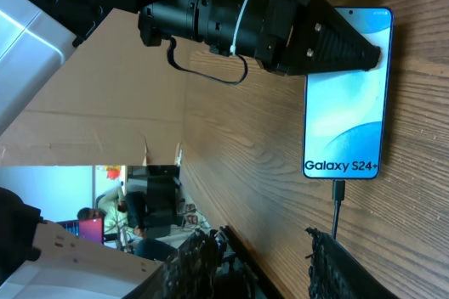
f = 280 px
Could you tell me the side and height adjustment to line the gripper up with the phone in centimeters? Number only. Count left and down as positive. [-7.1, -0.9]
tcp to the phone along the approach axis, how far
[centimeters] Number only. 17.5
